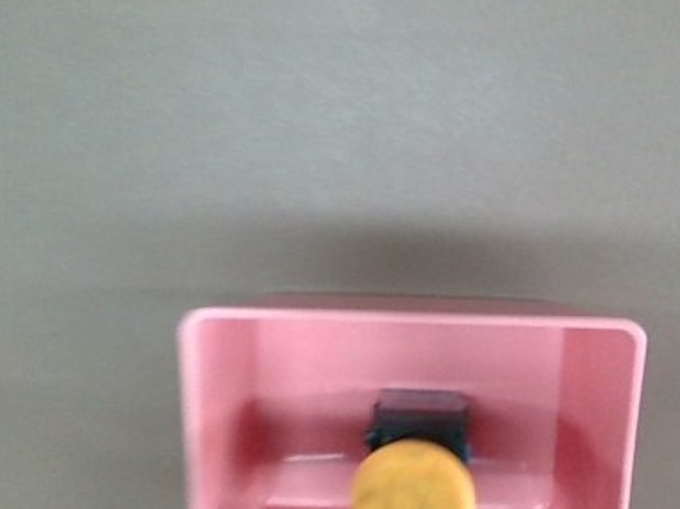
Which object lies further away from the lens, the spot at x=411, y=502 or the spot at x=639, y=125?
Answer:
The spot at x=639, y=125.
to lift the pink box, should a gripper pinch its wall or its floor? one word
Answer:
wall
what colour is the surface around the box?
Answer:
the surface is a plain grey.
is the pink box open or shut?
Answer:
the pink box is open, with no lid on it.
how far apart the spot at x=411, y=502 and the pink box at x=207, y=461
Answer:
~7.1cm.
